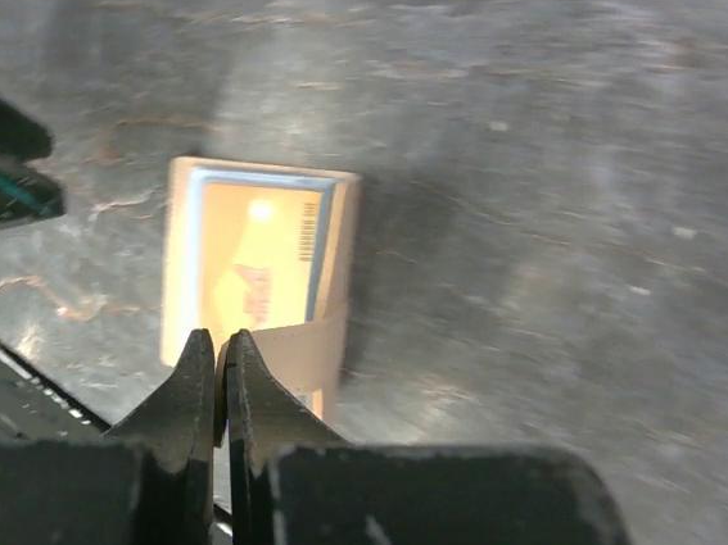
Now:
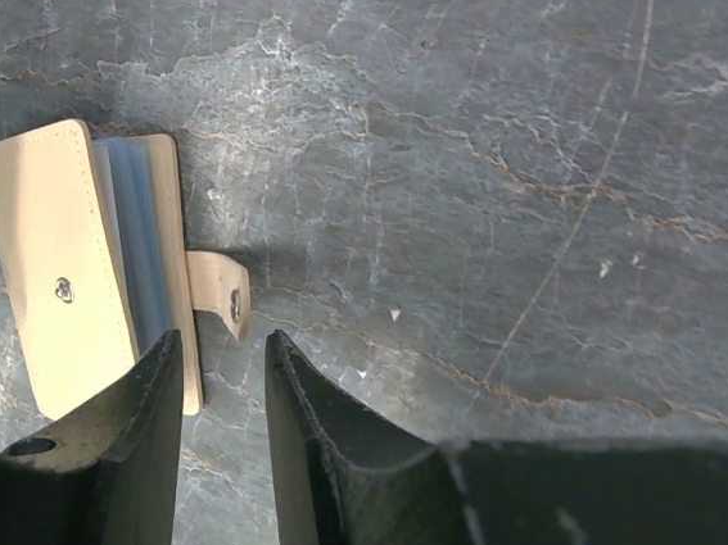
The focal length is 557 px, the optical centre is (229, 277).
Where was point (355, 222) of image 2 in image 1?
[651, 147]
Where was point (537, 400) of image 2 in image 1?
out of view
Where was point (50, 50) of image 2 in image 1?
out of view
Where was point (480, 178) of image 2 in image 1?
out of view
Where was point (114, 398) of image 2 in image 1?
on the gripper
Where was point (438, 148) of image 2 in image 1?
out of view
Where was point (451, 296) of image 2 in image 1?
out of view
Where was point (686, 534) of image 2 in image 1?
on the gripper
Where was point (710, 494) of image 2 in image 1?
on the gripper
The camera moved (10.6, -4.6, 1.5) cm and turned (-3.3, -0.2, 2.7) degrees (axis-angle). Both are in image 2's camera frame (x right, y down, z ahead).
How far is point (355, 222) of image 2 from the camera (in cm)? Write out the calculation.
Match in image 1: (651, 147)
Lens distortion: small
Without the rotation = (651, 147) rotated by (3.3, 0.2, -2.7) degrees = (654, 92)
Disparity in x = 654 − 355 = 299 px
Pixels from centre = 654 − 229 = 425 px
Depth = (focal length × move right − pixels from centre × move ahead) ÷ disparity = (557 × 10.6 − 425 × 1.5) ÷ 299 = (5904.2 − 637.5) ÷ 299 = 5266.7 ÷ 299 = 17.6 cm
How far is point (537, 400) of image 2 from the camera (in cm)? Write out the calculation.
Match in image 1: out of view, so can't triangulate
Depth by eye ≈ 16.5 cm
